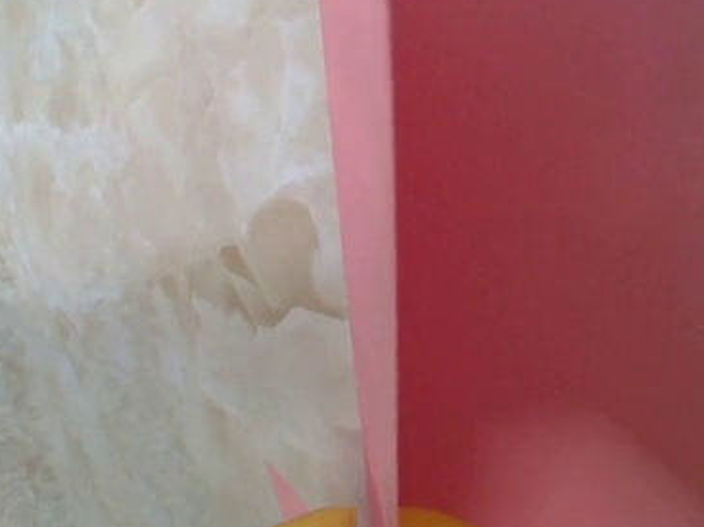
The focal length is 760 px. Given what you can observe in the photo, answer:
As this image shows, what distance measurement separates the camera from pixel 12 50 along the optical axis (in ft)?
0.854

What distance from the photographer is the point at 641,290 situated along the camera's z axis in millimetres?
101

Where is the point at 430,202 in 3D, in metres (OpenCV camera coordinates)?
(0.013, -0.010, 0.125)

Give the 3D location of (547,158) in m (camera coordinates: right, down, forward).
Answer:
(0.028, -0.015, 0.107)

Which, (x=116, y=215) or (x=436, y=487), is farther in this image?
(x=116, y=215)

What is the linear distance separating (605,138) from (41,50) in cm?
20.0

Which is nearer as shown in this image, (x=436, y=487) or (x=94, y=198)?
(x=436, y=487)

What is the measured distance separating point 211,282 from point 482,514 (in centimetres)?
9.1

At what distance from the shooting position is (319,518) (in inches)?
3.34

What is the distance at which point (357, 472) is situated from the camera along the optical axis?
15.9cm

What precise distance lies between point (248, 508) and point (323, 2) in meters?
0.131

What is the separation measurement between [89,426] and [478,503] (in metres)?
0.193

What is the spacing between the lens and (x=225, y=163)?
0.173 metres

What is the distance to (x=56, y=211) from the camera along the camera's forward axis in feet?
0.854

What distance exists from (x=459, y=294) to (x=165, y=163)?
0.330 ft

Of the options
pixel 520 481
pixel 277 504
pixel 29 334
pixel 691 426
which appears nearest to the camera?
pixel 691 426

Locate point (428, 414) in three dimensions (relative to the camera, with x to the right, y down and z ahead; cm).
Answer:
(1.4, 2.7, 13.4)

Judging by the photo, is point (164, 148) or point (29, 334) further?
point (29, 334)

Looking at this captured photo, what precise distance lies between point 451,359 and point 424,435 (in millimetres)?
17

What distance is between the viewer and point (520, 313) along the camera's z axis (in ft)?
0.380

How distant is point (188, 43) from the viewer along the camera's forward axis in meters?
0.174

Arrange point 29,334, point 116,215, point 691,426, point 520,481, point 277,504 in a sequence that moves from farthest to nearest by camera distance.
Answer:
1. point 29,334
2. point 116,215
3. point 277,504
4. point 520,481
5. point 691,426

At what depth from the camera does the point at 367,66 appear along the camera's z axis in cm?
13.0
